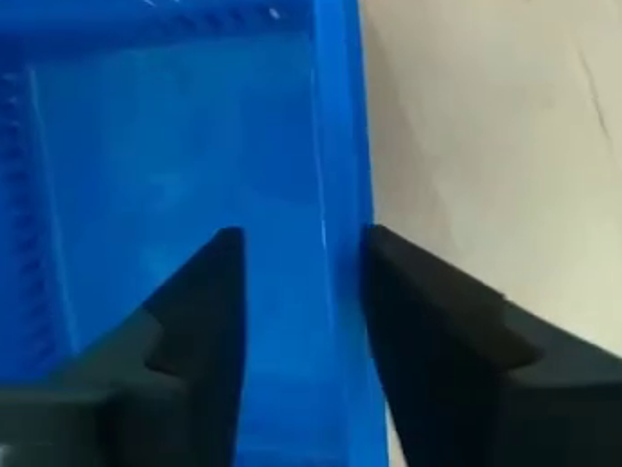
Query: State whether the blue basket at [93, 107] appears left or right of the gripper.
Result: left
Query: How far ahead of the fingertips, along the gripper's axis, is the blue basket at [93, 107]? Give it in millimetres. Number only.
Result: 91
